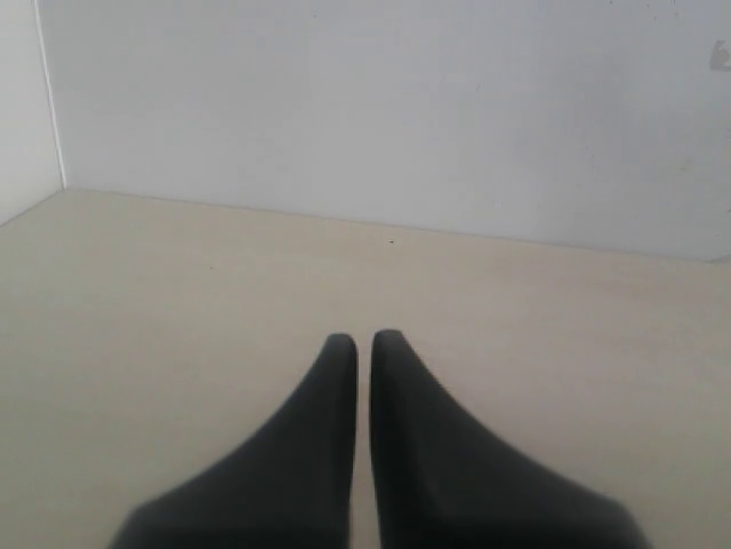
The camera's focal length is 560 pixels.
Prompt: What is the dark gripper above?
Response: The dark gripper is above a plain beige surface.

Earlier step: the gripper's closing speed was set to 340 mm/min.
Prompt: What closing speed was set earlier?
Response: 340 mm/min

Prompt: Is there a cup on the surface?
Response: No, there is no cup.

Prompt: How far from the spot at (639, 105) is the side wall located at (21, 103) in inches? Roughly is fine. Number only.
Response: 26

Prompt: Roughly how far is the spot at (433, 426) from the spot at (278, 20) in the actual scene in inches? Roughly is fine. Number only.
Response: 23

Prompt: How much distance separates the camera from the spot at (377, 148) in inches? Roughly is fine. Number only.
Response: 26

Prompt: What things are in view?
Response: Two dark gripper fingers, a beige surface and pale walls are in view.

